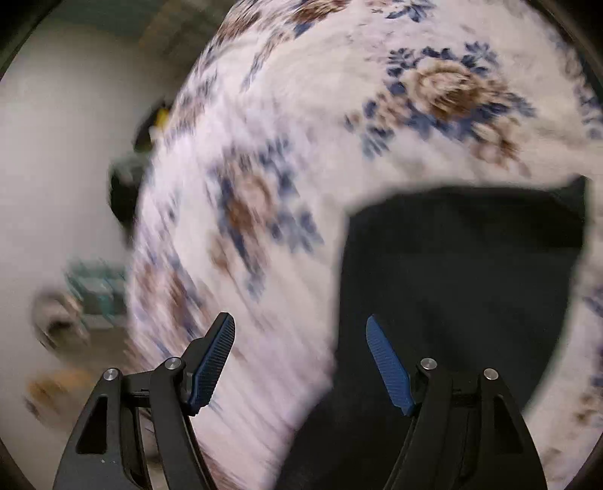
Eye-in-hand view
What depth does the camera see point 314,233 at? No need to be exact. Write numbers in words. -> twenty-eight centimetres
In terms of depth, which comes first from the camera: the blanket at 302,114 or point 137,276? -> the blanket at 302,114
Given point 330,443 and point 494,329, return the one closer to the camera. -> point 494,329
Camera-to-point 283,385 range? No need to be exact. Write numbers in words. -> twenty-eight centimetres
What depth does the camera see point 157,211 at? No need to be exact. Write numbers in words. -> fifty-three centimetres
